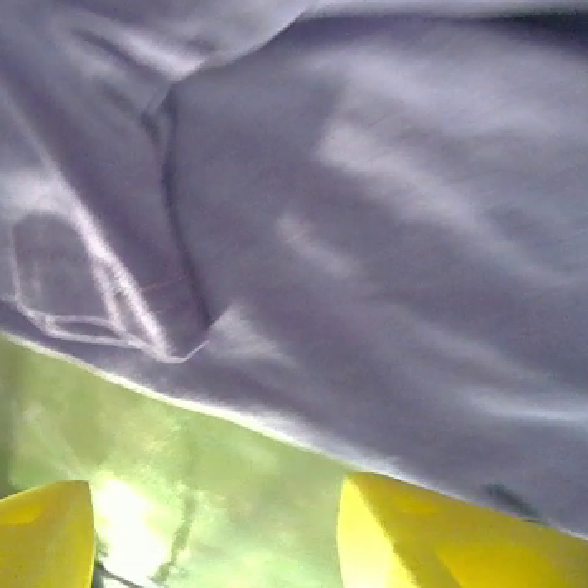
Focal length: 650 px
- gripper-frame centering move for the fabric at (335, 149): Right by 2.7 centimeters / up by 3.4 centimeters.
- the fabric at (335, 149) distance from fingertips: 8.1 centimeters.
